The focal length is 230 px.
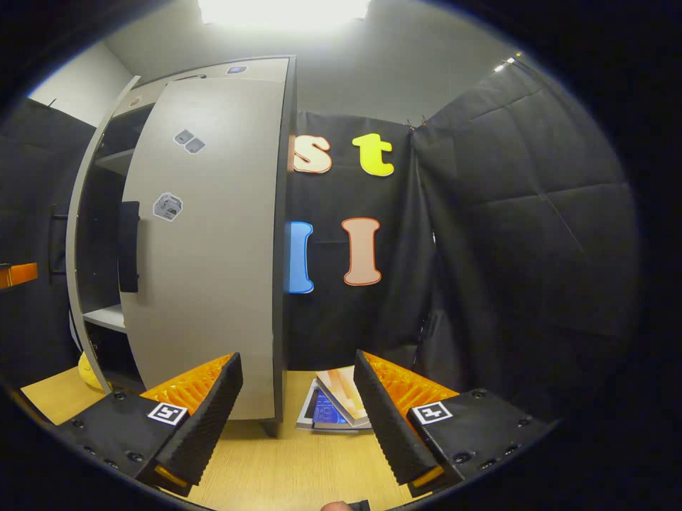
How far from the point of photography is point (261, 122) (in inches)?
12.44

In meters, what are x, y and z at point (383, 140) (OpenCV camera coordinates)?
(0.243, -0.649, 1.008)

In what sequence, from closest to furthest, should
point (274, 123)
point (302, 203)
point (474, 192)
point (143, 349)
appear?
1. point (143, 349)
2. point (274, 123)
3. point (474, 192)
4. point (302, 203)

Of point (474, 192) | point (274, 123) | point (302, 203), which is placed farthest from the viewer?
point (302, 203)

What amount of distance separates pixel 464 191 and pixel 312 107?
88.4 centimetres

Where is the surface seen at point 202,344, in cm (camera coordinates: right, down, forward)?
(-21.5, 16.4, 28.9)

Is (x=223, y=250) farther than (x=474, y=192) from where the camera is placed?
No

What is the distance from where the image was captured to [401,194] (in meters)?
1.012

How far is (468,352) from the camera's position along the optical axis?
0.704 metres

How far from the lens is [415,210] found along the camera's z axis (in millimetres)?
993

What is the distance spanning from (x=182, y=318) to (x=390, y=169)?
1.041 m

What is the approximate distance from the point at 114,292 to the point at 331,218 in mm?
840

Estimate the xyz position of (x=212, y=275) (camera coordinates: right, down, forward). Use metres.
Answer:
(-0.188, 0.034, 0.297)

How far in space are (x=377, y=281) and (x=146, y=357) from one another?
861 mm

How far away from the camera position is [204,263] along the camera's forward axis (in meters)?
0.290

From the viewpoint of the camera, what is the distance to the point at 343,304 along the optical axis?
92.3 centimetres

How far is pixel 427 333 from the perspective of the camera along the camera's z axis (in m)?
0.937

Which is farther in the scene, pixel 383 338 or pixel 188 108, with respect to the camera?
pixel 383 338

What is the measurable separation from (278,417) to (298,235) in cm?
68.4

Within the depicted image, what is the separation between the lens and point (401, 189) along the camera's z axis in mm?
1014

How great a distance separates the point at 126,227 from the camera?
206mm

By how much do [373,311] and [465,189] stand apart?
0.673 metres

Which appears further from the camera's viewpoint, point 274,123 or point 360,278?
point 360,278
